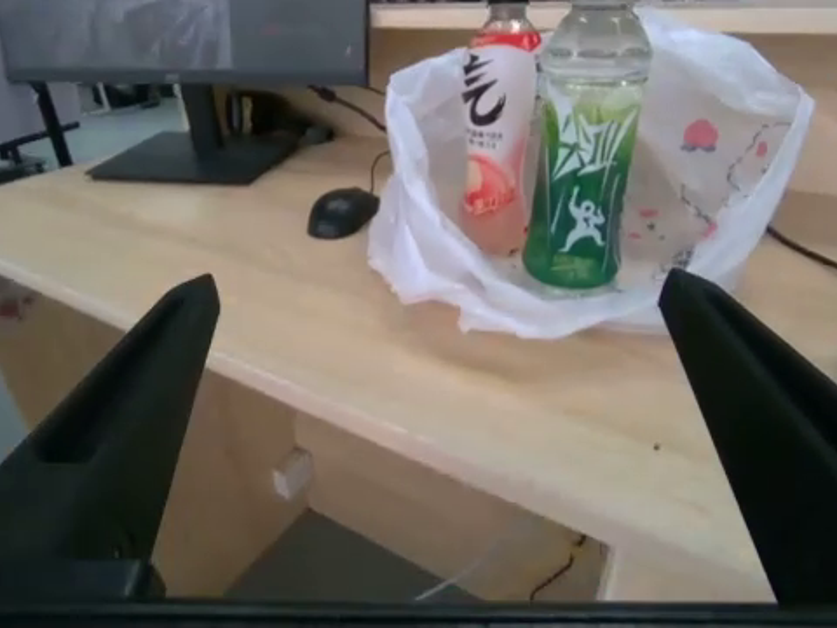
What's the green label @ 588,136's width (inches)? About 2.2 in.
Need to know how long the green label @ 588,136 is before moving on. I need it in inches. About 5.1 in.
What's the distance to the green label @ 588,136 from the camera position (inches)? About 13.6 in.
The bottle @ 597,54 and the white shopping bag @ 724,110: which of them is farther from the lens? The white shopping bag.
